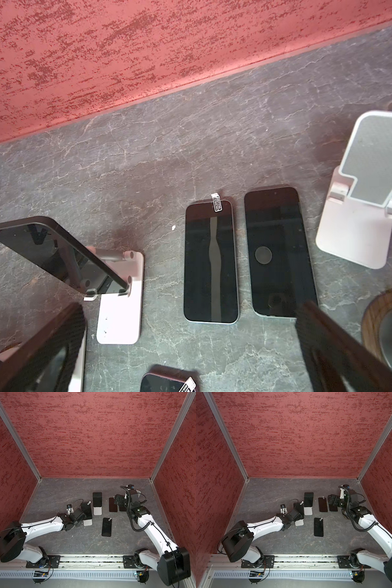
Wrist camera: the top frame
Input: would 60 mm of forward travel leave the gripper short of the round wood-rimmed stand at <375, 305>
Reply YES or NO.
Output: YES
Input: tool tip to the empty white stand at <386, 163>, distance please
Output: approximately 22.2 cm
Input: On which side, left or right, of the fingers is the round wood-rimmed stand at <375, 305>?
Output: right
